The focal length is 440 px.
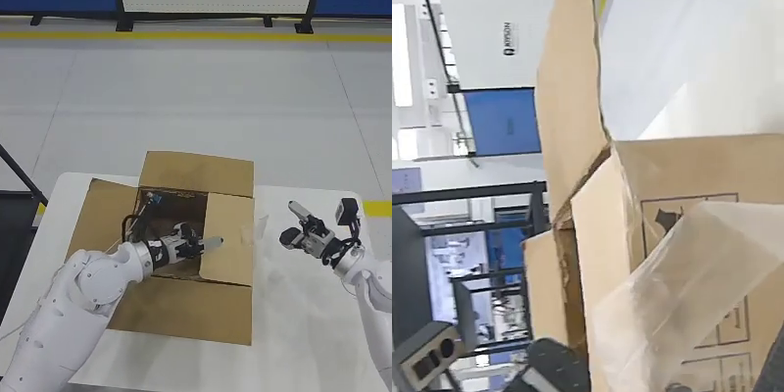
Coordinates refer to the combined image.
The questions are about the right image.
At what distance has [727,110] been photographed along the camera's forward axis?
16.48 inches

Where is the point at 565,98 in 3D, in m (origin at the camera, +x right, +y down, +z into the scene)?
(-0.015, -0.064, 0.298)

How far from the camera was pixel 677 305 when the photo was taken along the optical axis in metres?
0.19

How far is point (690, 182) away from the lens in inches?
8.46

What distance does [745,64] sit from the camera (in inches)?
15.17

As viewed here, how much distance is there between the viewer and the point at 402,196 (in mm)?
936

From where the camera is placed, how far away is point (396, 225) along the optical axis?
0.94 meters

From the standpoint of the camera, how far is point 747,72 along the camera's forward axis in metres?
0.38

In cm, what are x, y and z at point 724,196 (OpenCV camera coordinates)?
(6.7, 0.0, 21.6)

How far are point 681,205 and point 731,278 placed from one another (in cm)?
4.4

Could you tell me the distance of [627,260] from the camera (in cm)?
20.5

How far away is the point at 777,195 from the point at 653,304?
88 mm
